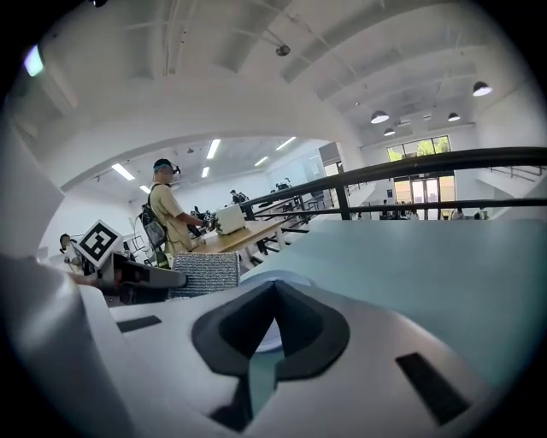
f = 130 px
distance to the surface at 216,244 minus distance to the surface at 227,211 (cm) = -23
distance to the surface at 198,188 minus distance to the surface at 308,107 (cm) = 224
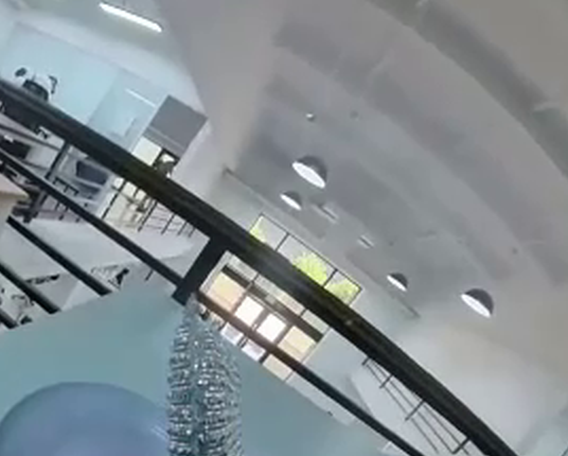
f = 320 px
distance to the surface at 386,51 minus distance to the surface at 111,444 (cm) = 382
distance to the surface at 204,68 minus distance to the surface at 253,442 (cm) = 349
